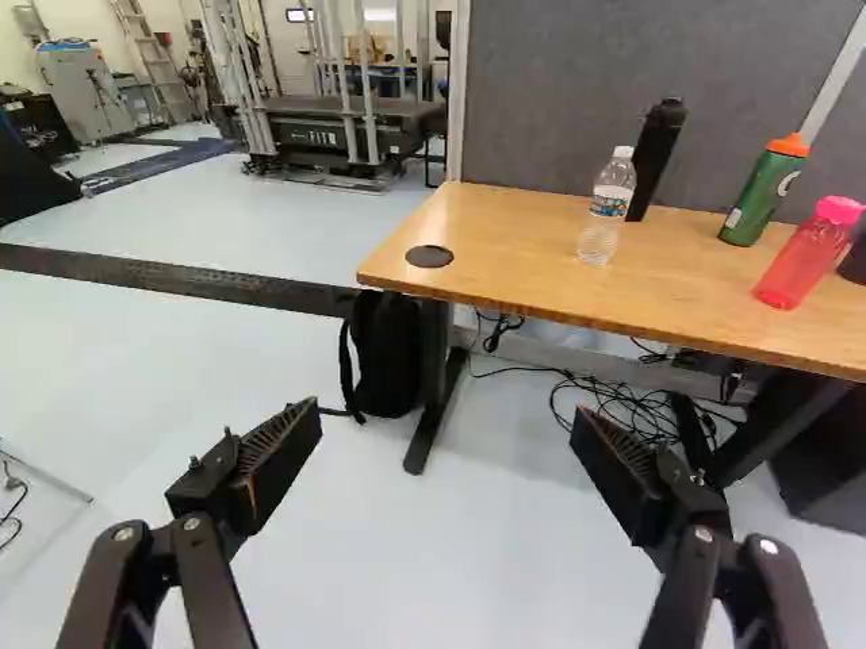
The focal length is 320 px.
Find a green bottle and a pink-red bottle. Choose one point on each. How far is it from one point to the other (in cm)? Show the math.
Green bottle: pixel (777, 168), depth ≈ 59.9 cm
Pink-red bottle: pixel (809, 253), depth ≈ 46.5 cm
Offset across the image ≈ 22.3 cm
Depth offset = 59.9 − 46.5 = 13.4 cm
Straight-line distance = √(offset across the image² + depth offset²) = √(22.3² + 13.4²) = 26.0 cm
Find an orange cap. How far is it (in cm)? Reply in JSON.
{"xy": [789, 145], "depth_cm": 57.7}
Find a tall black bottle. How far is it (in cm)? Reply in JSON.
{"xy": [666, 118], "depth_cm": 64.2}
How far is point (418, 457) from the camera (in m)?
1.02
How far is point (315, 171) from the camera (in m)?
3.19
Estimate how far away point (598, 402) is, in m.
1.23
